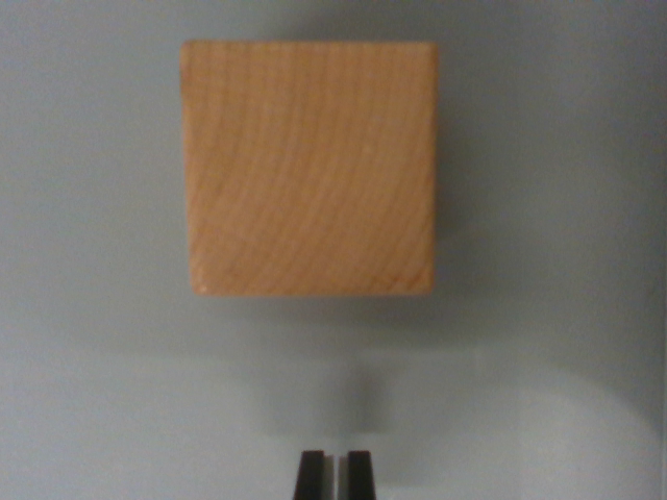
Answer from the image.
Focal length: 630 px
Euclidean distance the spot at pixel (190, 88) to the spot at pixel (300, 154) (cm)	2.1
depth to the spot at pixel (300, 154) (cm)	10.9
the spot at pixel (190, 88) z-depth (cm)	10.7
distance from camera to the spot at pixel (263, 257) (cm)	11.1
